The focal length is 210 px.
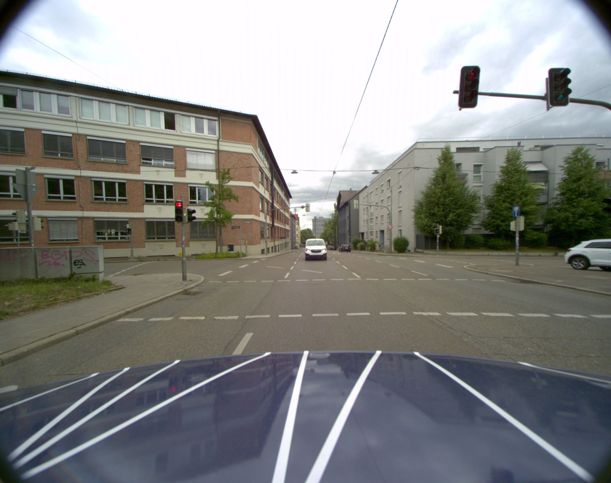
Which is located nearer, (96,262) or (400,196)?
(96,262)

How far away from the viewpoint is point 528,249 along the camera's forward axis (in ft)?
77.4

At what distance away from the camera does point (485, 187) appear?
27570 mm

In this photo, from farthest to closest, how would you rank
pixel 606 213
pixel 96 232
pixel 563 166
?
pixel 563 166 > pixel 96 232 > pixel 606 213

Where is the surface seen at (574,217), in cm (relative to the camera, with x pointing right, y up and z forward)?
(2670, 260, 2142)

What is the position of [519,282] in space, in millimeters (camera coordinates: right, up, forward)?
(8464, -1541, 8531)

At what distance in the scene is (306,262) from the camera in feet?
55.6

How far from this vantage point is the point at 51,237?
18763 millimetres

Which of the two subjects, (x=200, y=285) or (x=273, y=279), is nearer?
(x=200, y=285)

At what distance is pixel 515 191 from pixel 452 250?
27.1 ft

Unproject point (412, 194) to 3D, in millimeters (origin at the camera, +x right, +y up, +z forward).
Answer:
(13357, 6275, 27179)

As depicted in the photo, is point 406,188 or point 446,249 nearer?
point 446,249

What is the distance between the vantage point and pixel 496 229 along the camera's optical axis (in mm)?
22847

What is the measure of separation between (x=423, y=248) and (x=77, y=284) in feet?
91.4

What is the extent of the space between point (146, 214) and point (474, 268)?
1072 inches

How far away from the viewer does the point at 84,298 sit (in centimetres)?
628

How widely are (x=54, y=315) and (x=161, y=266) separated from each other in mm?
10399

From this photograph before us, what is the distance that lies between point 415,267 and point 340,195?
57.9 m

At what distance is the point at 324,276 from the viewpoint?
10150 millimetres

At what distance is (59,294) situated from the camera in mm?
6259

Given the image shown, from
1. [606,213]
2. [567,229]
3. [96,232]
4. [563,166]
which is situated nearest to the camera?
[606,213]

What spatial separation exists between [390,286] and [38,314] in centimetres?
970

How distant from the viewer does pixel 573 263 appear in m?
11.2
